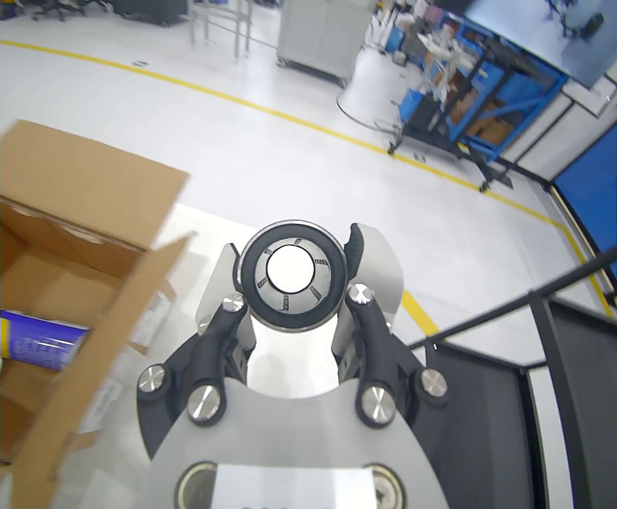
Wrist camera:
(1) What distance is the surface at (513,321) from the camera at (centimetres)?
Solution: 127.9 cm
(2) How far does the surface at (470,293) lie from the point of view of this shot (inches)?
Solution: 52.7 in
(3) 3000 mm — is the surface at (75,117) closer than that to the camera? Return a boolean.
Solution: true
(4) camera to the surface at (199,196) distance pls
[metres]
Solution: 1.322 m
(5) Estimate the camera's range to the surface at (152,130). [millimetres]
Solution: 1544 mm
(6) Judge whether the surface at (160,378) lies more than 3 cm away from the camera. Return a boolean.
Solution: true
